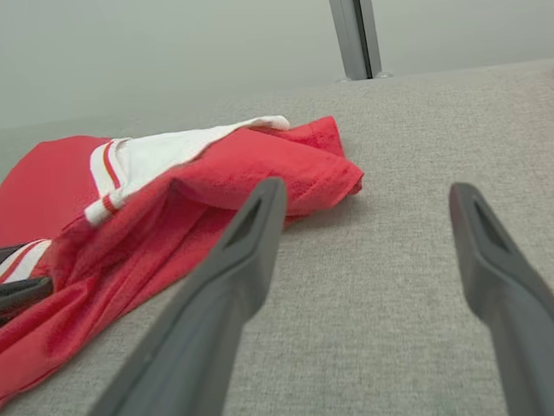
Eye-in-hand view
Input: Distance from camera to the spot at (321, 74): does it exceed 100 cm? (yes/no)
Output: no
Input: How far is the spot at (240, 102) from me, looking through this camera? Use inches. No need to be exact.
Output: 17 in
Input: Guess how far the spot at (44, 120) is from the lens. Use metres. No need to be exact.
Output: 0.93 m
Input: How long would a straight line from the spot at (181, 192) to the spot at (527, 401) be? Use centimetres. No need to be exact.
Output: 20 cm
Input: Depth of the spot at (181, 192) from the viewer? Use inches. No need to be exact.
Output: 9 in
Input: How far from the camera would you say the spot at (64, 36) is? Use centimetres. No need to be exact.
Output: 78 cm
